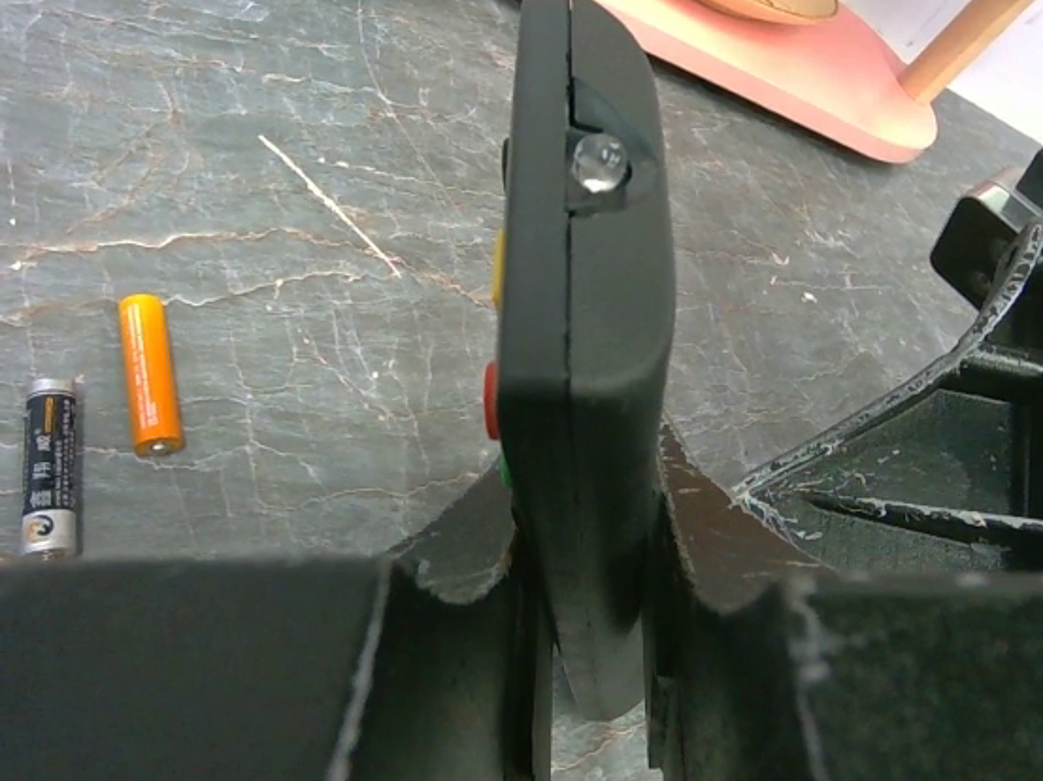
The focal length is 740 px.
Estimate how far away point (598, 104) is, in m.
0.073
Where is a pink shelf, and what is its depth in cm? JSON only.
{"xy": [755, 61], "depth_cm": 42.9}
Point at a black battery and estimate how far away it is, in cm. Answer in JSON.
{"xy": [49, 466], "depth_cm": 16.2}
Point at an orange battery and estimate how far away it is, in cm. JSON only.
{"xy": [149, 372], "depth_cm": 18.4}
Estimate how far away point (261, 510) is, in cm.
18.8
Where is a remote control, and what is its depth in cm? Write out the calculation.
Position in the image: (585, 257)
Edge pixels: (496, 352), (668, 359)
Size in the image = sqrt((668 - 496)^2 + (359 - 352)^2) = 172 px
True size ≈ 1.4 cm
Distance from the camera = focal length * true size / size in the image = 740 * 1.4 / 172 = 6.0 cm
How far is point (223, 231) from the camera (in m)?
0.226
